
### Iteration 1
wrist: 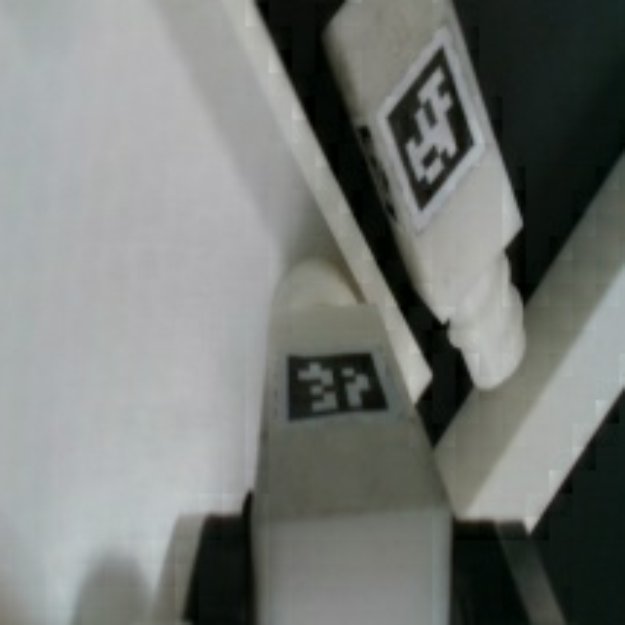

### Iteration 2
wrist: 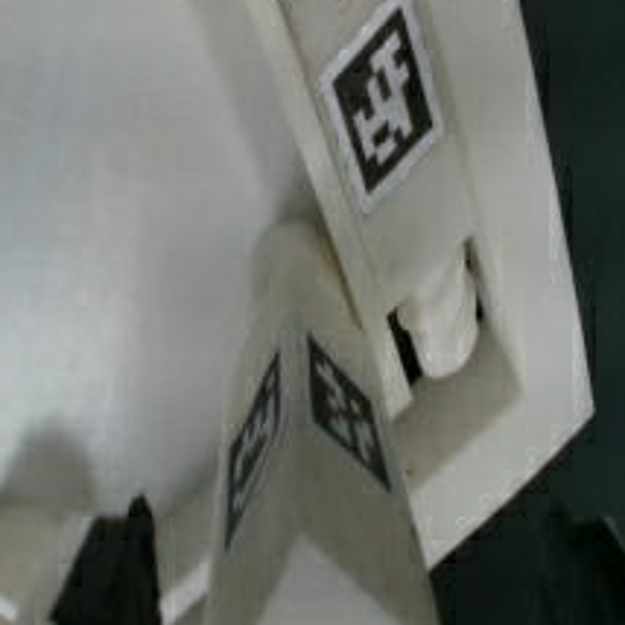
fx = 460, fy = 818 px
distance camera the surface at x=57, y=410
15.8 centimetres.
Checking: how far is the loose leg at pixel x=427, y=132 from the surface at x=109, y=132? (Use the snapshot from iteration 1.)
10.2 centimetres.
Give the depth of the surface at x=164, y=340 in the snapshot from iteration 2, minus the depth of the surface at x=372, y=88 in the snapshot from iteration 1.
2.2 centimetres.
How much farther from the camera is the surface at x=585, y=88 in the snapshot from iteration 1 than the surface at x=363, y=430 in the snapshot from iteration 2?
6.8 centimetres.
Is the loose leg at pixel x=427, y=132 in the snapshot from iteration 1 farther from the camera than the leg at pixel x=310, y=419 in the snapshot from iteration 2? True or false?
True.
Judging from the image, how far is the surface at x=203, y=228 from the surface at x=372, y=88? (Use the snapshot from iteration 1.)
6.4 centimetres.
